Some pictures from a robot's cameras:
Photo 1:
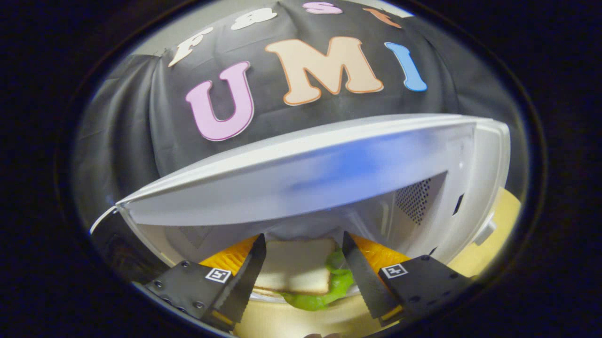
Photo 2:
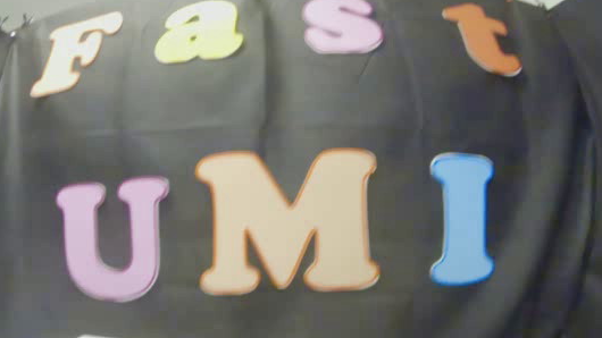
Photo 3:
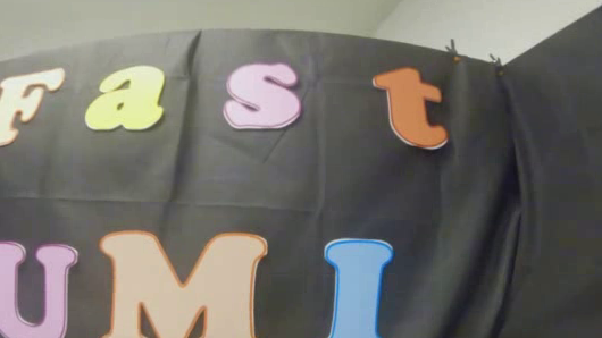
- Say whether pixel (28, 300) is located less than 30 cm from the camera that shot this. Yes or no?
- no
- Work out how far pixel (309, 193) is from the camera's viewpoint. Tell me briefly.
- Close to 85.3 cm.
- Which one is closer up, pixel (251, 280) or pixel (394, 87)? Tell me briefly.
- Closer: pixel (251, 280)
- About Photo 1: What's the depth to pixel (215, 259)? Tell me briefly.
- I'd estimate 8.1 cm.
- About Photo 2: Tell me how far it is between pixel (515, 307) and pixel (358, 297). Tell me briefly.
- My estimate is 42.4 cm.
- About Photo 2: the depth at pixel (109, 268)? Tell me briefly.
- Roughly 66.9 cm.
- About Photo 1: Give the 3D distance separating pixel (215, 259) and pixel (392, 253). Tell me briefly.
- The distance is about 13.7 cm.
